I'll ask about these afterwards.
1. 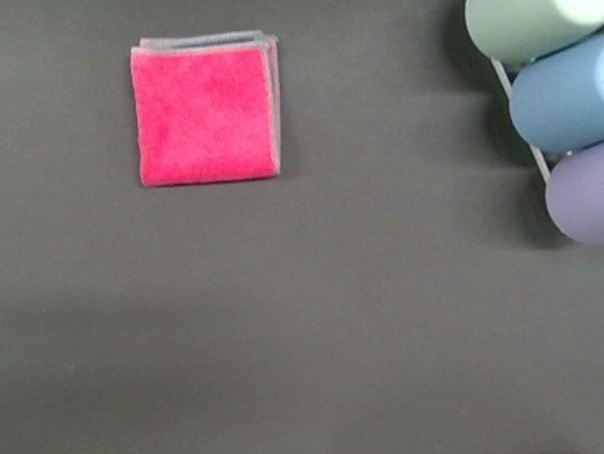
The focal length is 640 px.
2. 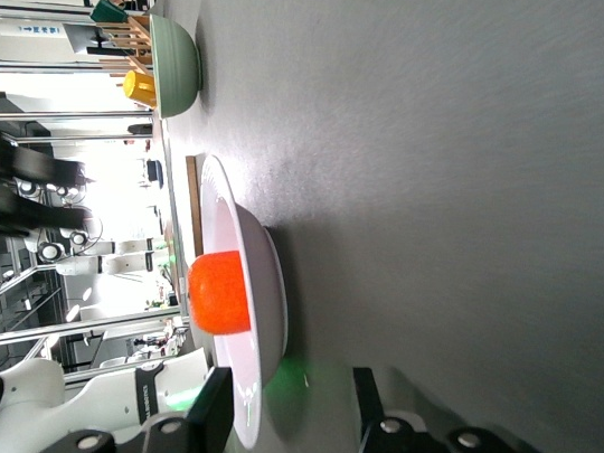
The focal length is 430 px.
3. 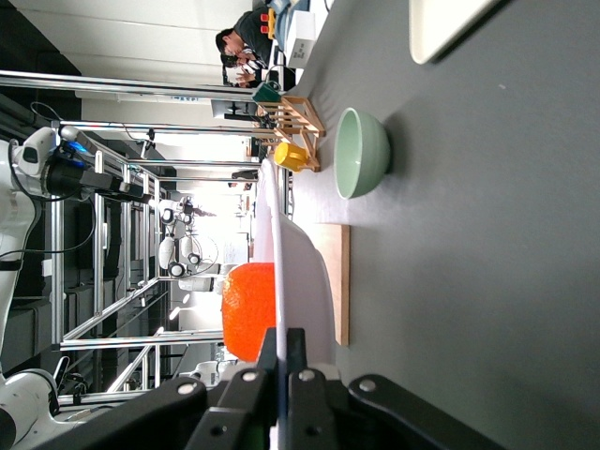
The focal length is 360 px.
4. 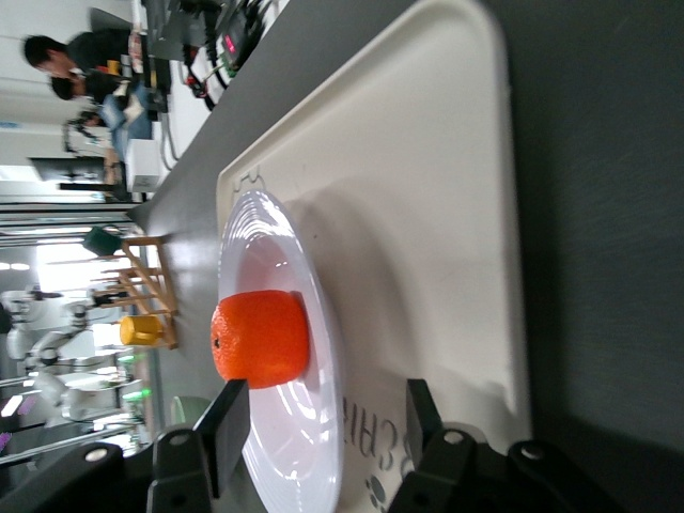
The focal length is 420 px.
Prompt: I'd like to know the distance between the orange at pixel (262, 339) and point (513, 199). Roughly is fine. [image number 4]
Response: 18 cm

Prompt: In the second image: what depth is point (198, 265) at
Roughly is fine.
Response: 31 cm

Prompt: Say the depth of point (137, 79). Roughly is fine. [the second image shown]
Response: 101 cm

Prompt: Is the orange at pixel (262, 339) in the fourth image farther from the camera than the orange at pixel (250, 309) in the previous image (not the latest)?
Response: yes

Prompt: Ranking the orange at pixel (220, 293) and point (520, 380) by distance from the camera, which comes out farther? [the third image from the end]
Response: the orange at pixel (220, 293)

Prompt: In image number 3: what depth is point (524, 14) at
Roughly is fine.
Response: 27 cm

